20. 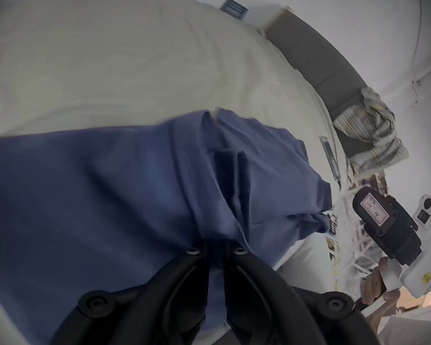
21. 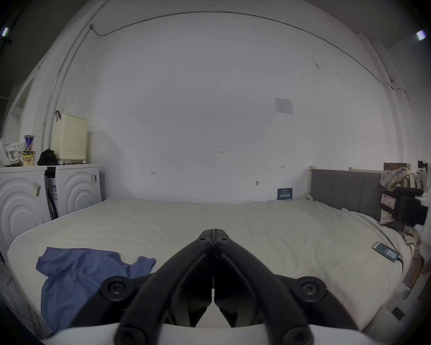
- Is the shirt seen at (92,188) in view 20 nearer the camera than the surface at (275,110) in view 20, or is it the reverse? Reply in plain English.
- The shirt seen at (92,188) in view 20 sits closer.
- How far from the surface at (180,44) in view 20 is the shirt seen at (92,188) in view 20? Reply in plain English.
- roughly 11 inches
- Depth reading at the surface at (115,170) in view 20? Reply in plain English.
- Around 4 inches.
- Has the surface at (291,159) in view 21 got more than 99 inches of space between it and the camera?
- No.
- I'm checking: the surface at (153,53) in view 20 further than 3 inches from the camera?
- Yes.
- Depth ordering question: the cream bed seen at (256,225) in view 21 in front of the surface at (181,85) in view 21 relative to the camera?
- Yes.
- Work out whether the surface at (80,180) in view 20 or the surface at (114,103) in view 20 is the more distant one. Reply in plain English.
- The more distant is the surface at (114,103) in view 20.
